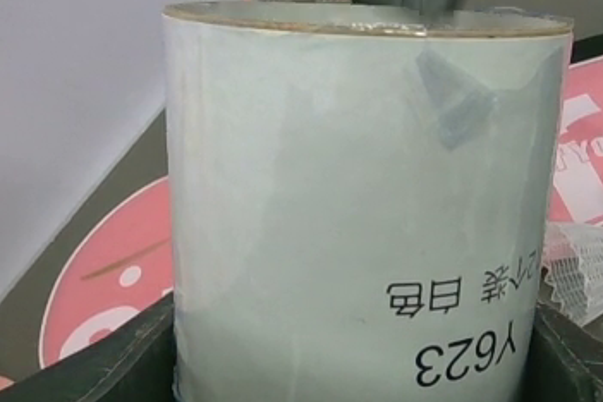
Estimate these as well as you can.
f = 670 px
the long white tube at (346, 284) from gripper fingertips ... 6.8cm.
